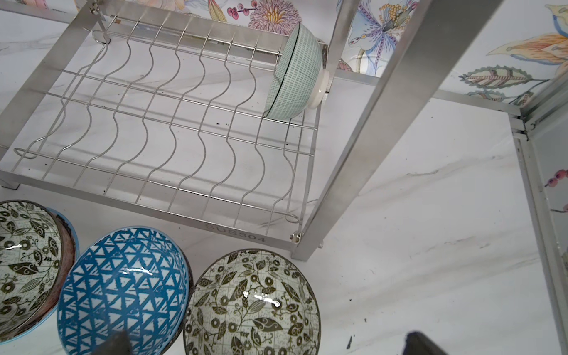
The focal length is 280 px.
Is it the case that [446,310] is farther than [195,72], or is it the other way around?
[195,72]

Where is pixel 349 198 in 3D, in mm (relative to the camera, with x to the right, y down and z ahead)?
(44, 13, 193)

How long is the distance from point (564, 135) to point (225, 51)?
551 mm

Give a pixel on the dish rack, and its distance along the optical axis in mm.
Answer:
(236, 231), 285 mm

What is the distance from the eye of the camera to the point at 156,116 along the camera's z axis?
15.84 inches

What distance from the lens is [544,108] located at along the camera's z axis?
49.2cm

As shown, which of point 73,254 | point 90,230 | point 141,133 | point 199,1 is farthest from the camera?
point 199,1

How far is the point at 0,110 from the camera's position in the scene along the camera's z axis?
1.255 ft

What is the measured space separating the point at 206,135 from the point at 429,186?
12.76 inches

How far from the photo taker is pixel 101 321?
0.832 ft

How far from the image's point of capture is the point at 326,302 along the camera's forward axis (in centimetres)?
32.1

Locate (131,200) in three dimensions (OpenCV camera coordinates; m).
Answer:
(-0.196, 0.028, 0.343)

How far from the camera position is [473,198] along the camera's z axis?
40.7cm

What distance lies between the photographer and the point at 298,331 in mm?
260

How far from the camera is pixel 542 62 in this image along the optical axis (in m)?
0.466

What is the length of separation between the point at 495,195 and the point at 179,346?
0.451 m

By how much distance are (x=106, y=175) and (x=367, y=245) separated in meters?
0.350

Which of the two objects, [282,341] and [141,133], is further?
[141,133]
